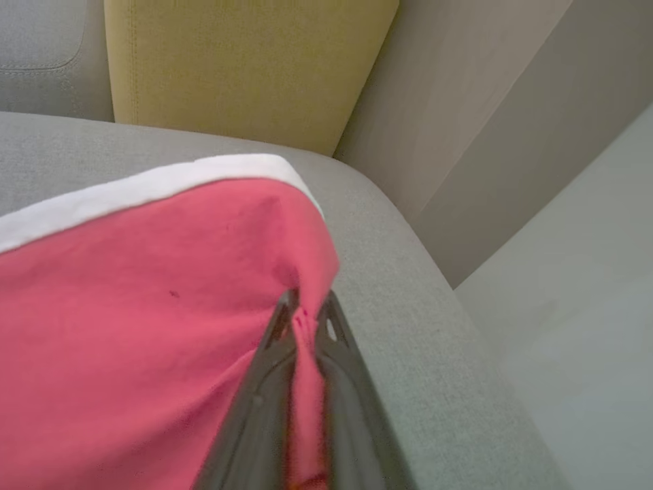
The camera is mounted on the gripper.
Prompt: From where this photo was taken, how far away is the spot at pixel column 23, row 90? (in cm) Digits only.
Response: 35.5

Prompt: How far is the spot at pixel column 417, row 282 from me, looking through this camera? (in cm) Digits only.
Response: 28.4

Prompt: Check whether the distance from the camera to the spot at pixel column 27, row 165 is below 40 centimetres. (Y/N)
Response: Y

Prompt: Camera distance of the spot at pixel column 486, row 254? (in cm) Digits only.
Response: 53.7

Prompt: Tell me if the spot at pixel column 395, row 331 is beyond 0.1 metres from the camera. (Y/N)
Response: Y

